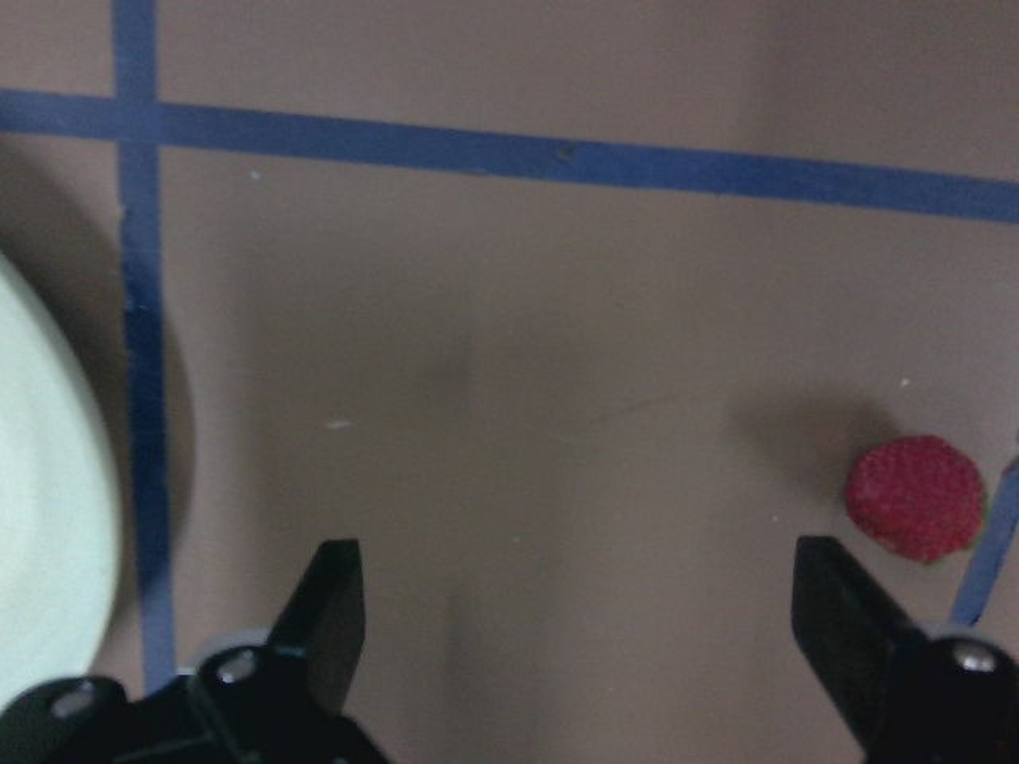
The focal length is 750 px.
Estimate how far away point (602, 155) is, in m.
0.17
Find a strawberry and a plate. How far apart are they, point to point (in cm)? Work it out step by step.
Strawberry: pixel (914, 489), depth ≈ 17.9 cm
Plate: pixel (58, 478), depth ≈ 18.5 cm
Difference in the image plane ≈ 21.0 cm
Depth difference = 18.5 − 17.9 = 0.6 cm
Straight-line distance = √(difference in the image plane² + depth difference²) = √(21.0² + 0.6²) = 21.0 cm
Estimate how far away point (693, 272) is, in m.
0.18
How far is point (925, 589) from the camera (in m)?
0.22
